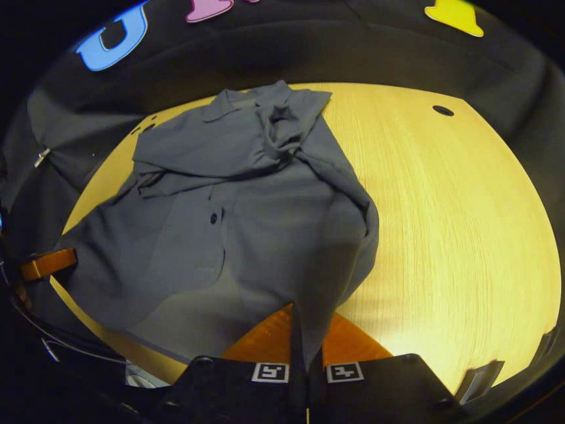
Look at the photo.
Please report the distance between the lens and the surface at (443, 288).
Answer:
15.7 centimeters
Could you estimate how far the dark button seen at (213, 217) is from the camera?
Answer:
25.4 centimeters
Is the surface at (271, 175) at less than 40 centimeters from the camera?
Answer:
yes
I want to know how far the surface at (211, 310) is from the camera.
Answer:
19.0 centimeters
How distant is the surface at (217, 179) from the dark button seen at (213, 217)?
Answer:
6.7 centimeters
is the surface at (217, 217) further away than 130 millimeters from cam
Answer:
yes
